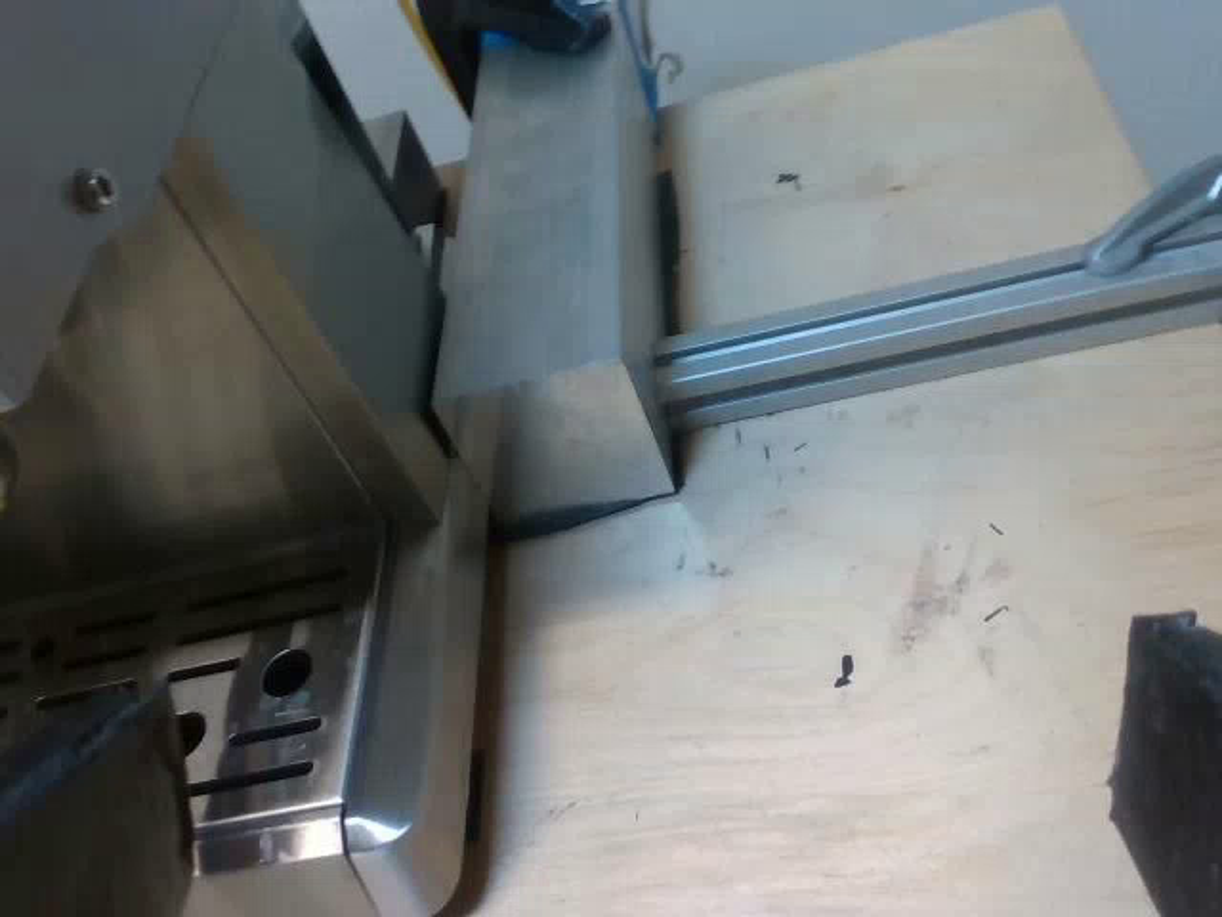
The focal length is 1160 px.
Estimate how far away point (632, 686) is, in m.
0.43
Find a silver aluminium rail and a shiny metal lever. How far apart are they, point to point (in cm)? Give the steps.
Silver aluminium rail: at (917, 335), depth ≈ 47.0 cm
Shiny metal lever: at (1161, 214), depth ≈ 45.3 cm
Difference in the image plane ≈ 9.9 cm
Depth difference = 47.0 - 45.3 = 1.7 cm
Total distance = √(difference in the image plane² + depth difference²) = √(9.9² + 1.7²) = 10.0 cm
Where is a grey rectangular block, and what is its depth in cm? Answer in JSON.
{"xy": [554, 249], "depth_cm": 48.4}
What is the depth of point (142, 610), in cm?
44.4
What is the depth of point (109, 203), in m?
0.28
